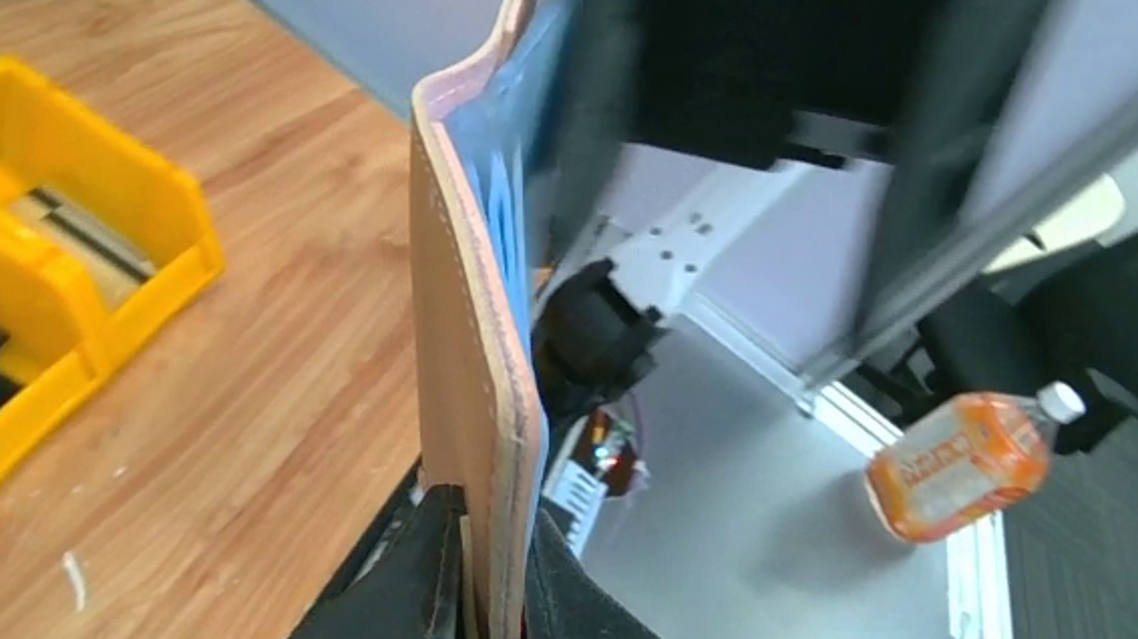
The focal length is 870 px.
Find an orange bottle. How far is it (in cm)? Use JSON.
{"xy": [966, 461], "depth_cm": 78.8}
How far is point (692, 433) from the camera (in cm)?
80.0
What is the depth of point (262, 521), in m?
0.534
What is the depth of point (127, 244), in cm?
58.9
